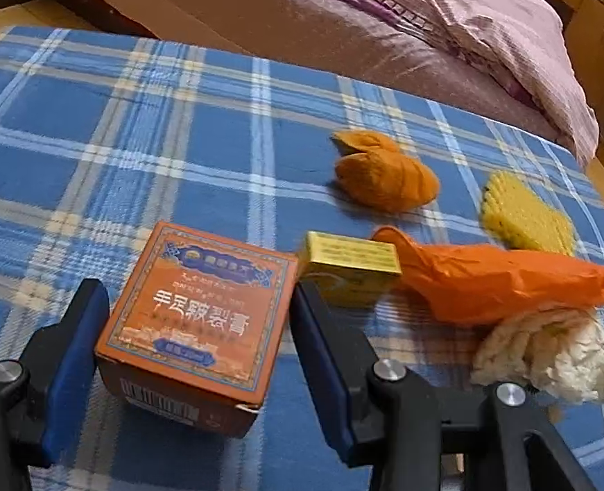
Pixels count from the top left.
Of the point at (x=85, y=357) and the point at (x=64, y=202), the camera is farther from the point at (x=64, y=202).
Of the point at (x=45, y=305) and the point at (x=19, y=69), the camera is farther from the point at (x=19, y=69).
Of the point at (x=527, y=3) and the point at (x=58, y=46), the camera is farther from the point at (x=527, y=3).
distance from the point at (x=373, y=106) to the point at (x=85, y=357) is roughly 10.7 inches
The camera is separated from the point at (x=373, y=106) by 11.9 inches.
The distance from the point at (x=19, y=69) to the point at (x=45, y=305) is 6.8 inches.
